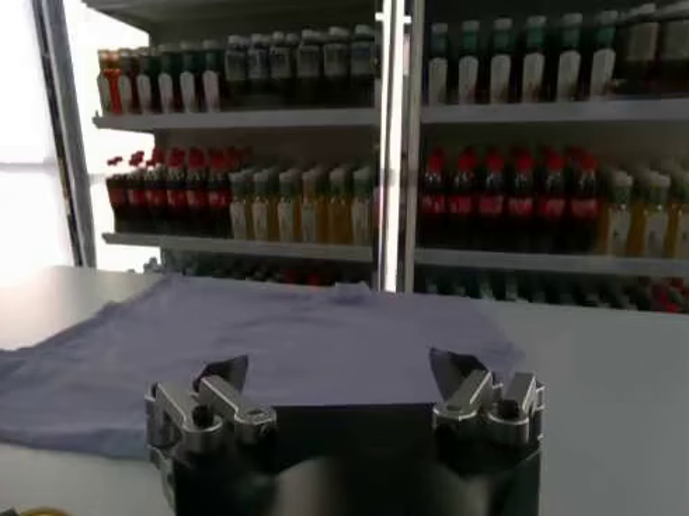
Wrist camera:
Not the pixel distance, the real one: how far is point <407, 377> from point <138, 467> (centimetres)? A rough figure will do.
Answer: The distance is about 23cm.
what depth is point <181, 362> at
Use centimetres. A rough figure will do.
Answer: About 43cm from the camera.
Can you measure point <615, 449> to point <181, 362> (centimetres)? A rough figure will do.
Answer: My estimate is 37cm.
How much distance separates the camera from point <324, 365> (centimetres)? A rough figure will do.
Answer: The depth is 43cm.
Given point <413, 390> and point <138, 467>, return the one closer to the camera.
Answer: That's point <138, 467>.
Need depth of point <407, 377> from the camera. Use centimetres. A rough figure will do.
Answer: That's 42cm.
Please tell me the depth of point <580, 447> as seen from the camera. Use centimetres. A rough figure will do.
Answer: It's about 35cm away.
